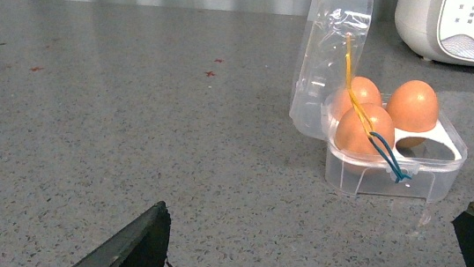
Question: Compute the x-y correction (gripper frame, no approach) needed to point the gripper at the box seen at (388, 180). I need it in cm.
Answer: 7 centimetres right and 8 centimetres down.

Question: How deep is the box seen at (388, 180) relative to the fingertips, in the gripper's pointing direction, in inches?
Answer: Approximately 5 inches.

